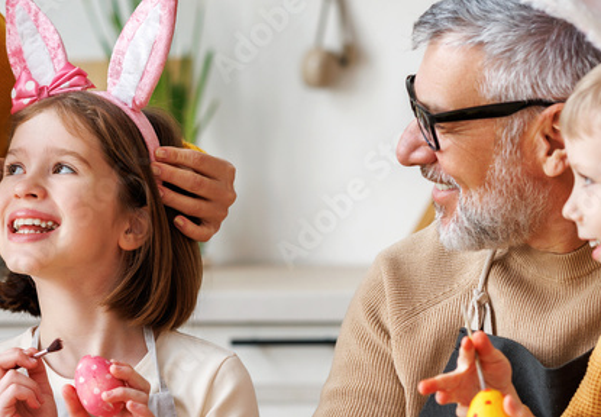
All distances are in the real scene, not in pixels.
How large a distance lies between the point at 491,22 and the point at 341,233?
186cm

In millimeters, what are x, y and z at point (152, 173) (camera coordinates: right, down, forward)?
(-174, -42, 1640)

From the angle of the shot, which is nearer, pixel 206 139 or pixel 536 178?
pixel 536 178

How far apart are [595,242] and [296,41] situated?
2.05 metres

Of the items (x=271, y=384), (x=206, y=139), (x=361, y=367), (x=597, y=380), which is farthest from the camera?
(x=206, y=139)

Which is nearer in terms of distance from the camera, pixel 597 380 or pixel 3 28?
pixel 597 380

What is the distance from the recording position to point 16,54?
1.66 m

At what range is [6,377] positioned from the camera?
141 centimetres

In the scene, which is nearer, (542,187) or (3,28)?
(542,187)

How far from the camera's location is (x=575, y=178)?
4.77ft

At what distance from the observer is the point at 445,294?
5.52ft

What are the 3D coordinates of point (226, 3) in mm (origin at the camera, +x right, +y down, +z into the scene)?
(-179, -495, 3382)

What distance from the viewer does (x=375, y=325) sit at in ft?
5.55

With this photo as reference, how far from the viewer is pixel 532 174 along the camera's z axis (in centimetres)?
157

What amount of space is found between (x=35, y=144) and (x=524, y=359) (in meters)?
0.61

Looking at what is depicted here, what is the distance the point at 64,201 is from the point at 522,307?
54cm

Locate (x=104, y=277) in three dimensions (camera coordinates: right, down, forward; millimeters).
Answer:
(-235, 83, 1663)

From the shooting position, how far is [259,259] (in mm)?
3424

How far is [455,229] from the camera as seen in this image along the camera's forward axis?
1599mm

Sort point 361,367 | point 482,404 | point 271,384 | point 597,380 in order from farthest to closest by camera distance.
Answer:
point 271,384 > point 361,367 > point 597,380 > point 482,404

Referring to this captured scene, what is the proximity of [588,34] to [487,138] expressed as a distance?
10.4 inches

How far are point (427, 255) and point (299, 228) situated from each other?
5.53 feet

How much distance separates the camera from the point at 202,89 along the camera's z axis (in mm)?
3294
